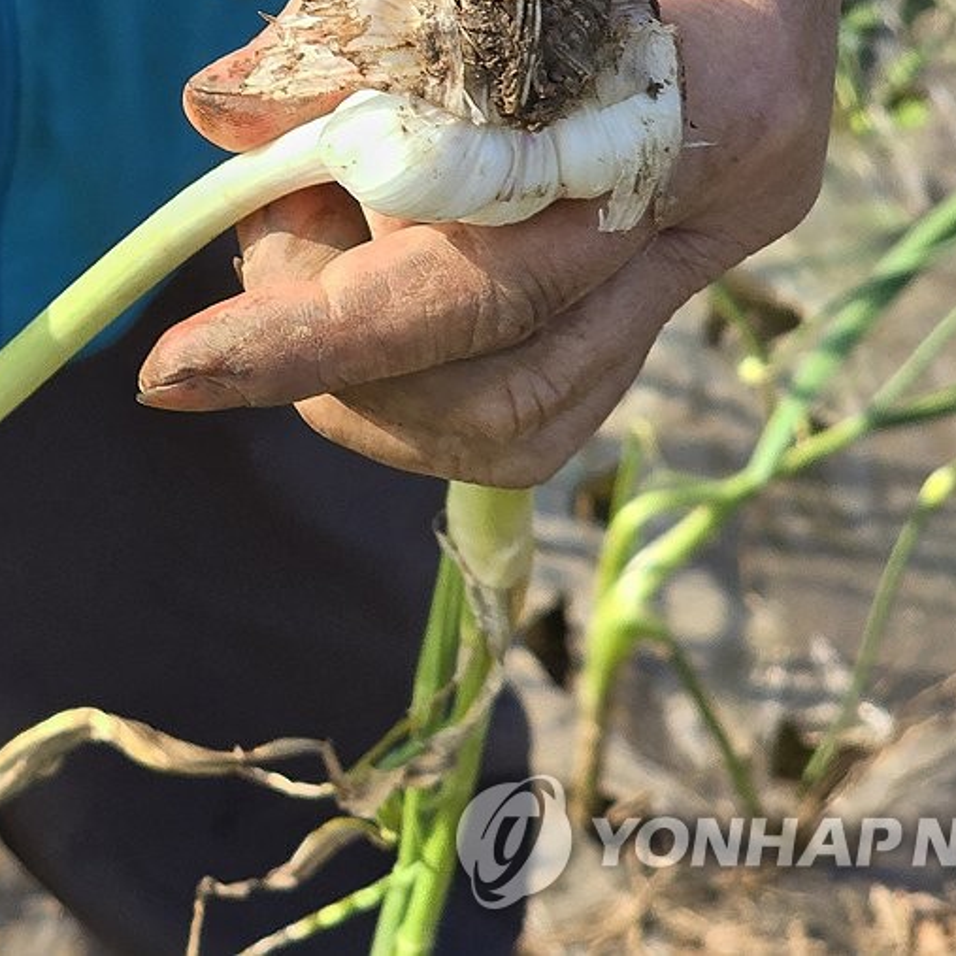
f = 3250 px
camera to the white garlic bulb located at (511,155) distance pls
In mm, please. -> 471
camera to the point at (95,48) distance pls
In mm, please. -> 570
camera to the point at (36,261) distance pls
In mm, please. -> 588
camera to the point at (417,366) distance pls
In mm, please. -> 478
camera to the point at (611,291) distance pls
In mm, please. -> 492
